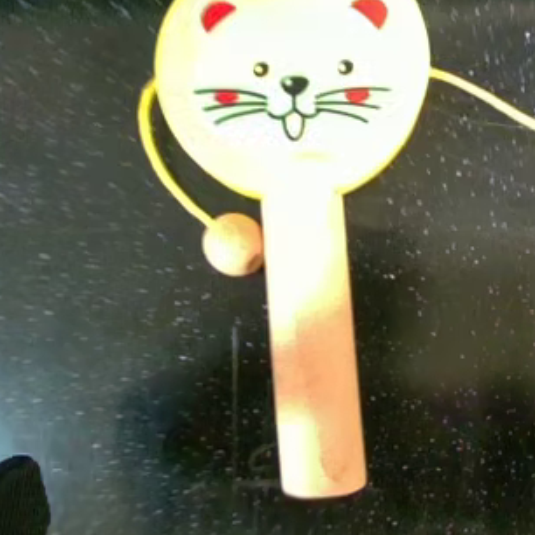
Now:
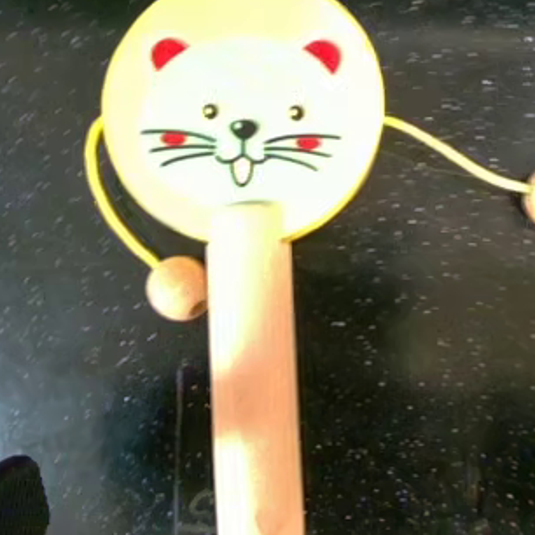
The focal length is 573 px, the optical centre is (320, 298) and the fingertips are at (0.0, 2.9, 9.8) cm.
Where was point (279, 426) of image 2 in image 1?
[339, 375]
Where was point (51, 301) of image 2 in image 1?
[107, 264]
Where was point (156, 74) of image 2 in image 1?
[206, 36]
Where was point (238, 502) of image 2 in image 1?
[302, 446]
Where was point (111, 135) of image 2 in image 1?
[164, 97]
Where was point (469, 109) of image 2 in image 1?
[512, 62]
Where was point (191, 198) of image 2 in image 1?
[245, 154]
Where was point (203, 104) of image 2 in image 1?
[254, 62]
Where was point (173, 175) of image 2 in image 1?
[227, 132]
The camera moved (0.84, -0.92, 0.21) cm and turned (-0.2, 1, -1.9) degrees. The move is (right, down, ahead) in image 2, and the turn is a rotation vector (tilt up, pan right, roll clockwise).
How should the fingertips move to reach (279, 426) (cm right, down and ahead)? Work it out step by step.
In image 1: (339, 375)
Lens distortion: small
With the camera's turn undone = (339, 375) rotated by (0.2, -1, 1.9) degrees = (326, 373)
Shift in y = 373 - 426 = -53 px
Pixels from centre = 373 - 298 = 75 px
Depth = (focal length * move down - pixels from centre * move ahead) / shift = (573 * (-0.92) - 75 * 0.21) / (-53) = (-527.16 - 15.75) / (-53) = -542.91 / (-53) = 10.2 cm
Right of the camera = (x - centre x) * depth / focal length = (279 - 320) * 10.2 / 573 = -0.7 cm
Down from the camera = (y - centre y) * depth / focal length = (426 - 298) * 10.2 / 573 = 2.3 cm
From the fingertips = (right, down, depth) - fingertips = (-0.7, 2.3, 10.2) - (0.0, 2.9, 9.8) = (-0.7, -0.6, 0.4) cm
Would closing now pinch that exact spot? maybe
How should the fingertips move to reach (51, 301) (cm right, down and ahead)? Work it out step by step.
In image 1: (107, 264)
Lens distortion: small
With the camera's turn undone = (107, 264) rotated by (0.2, -1, 1.9) degrees = (97, 254)
Shift in y = 254 - 301 = -47 px
Pixels from centre = 254 - 298 = -44 px
Depth = (focal length * move down - pixels from centre * move ahead) / shift = (573 * (-0.92) - (-44) * 0.21) / (-47) = (-527.16 - (-9.24)) / (-47) = -517.92 / (-47) = 11.0 cm
Right of the camera = (x - centre x) * depth / focal length = (51 - 320) * 11.0 / 573 = -5.2 cm
Down from the camera = (y - centre y) * depth / focal length = (301 - 298) * 11.0 / 573 = 0.1 cm
From the fingertips = (right, down, depth) - fingertips = (-5.2, 0.1, 11.0) - (0.0, 2.9, 9.8) = (-5.2, -2.8, 1.2) cm
Would closing now pinch that exact spot? no
